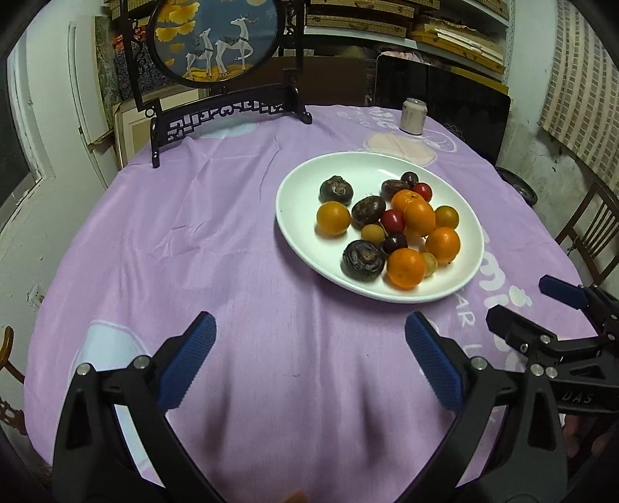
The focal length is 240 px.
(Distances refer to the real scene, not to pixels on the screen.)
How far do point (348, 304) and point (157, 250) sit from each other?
22.9 cm

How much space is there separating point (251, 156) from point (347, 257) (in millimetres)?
291

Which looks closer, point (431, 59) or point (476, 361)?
point (476, 361)

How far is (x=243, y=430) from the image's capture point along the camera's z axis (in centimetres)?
13.2

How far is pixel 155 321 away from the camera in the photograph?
0.186m

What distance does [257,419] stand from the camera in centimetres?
13.9

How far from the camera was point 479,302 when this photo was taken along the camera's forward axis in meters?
0.210

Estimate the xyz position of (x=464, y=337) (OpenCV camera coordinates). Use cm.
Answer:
(15.3, 9.1, 18.5)

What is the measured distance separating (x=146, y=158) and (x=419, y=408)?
65.0 centimetres

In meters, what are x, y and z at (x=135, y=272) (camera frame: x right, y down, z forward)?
(-0.205, 0.031, 0.224)

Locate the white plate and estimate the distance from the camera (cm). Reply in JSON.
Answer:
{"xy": [306, 232], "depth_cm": 25.9}

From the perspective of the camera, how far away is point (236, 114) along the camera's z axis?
50.3cm

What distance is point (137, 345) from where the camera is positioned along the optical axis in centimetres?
16.4

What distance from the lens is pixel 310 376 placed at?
0.166 m

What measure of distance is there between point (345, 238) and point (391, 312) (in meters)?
0.097

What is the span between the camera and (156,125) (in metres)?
0.392

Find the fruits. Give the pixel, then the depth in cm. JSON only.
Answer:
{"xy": [386, 228], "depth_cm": 25.0}

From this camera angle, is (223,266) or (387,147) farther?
(387,147)

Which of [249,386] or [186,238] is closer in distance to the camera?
[249,386]
